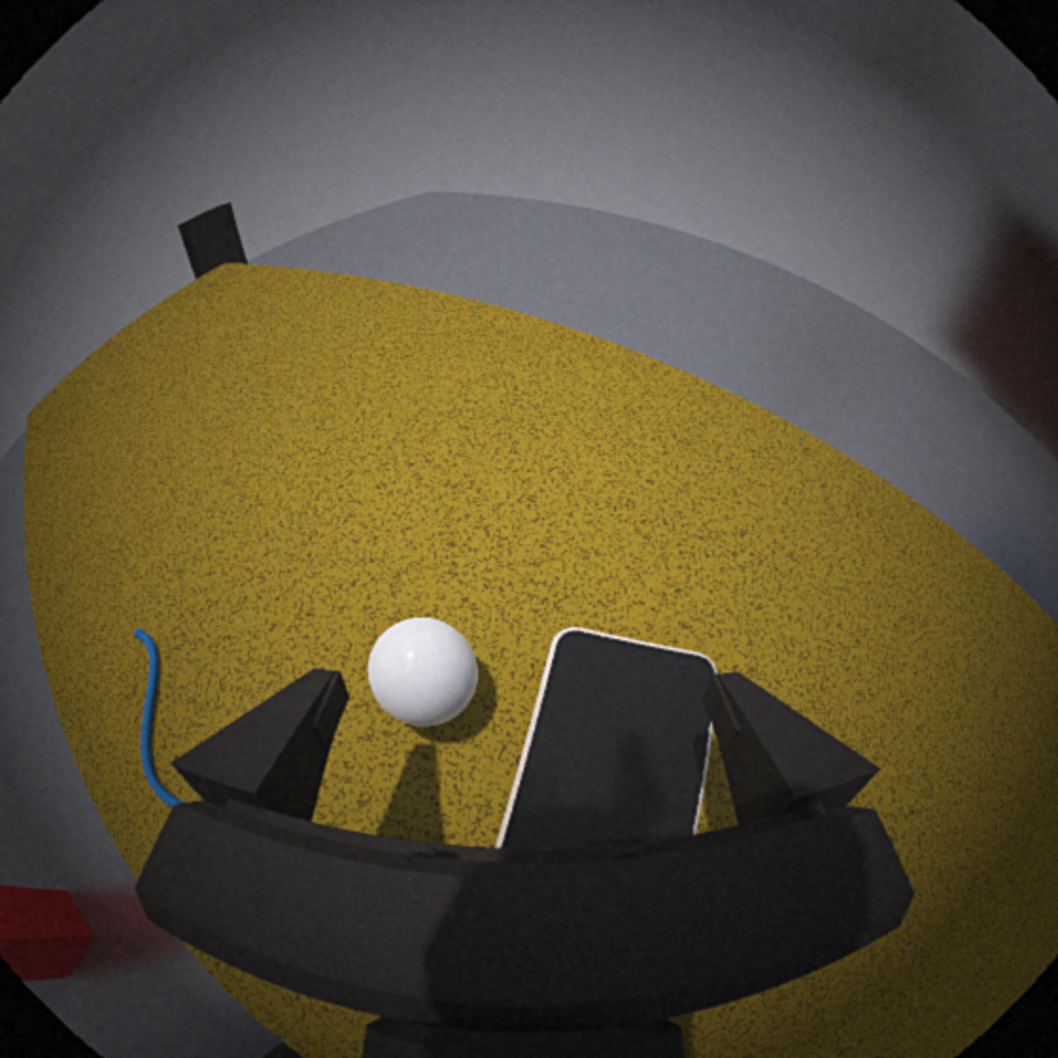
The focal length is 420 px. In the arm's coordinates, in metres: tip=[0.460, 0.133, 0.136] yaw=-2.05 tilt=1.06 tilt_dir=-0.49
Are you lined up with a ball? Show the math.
Ball: pixel (422, 671)
Spot straight below the gripper: (523, 726)
Gap right in the picture ≈ -0.036 m
Gap up in the picture ≈ 0.012 m
Picture right, in the arm's axes = (cos(yaw), sin(yaw)) = (cos(-2.05), sin(-2.05)) = (-0.461, -0.887)
Picture up, in the arm's axes = (-sin(yaw), cos(yaw)) = (0.887, -0.461)
Move = gap right · picture right + gap up · picture up = -0.036 · (-0.461, -0.887) + 0.012 · (0.887, -0.461) = (0.027, 0.026) m
New position = tip + move = (0.460, 0.133) + (0.027, 0.026) = (0.487, 0.159) m
Length of the move = √(0.027² + 0.026²) = 0.037 m
Lined up (within 0.02 m)? 0.037 ≥ 0.02, so no
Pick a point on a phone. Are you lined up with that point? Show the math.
Phone: pixel (611, 745)
Spot straight below the gripper: (523, 726)
Gap right in the picture ≈ 0.034 m
Gap up in the picture ≈ -0.009 m
Picture right, in the arm's axes = (cos(yaw), sin(yaw)) = (cos(-2.05), sin(-2.05)) = (-0.461, -0.887)
Picture up, in the arm's axes = (-sin(yaw), cos(yaw)) = (0.887, -0.461)
Move = gap right · picture right + gap up · picture up = 0.034 · (-0.461, -0.887) + (-0.009) · (0.887, -0.461) = (-0.024, -0.026) m
New position = tip + move = (0.460, 0.133) + (-0.024, -0.026) = (0.436, 0.107) m
Length of the move = √((-0.024)² + (-0.026)²) = 0.035 m
Lined up (within 0.02 m)? 0.035 ≥ 0.02, so no
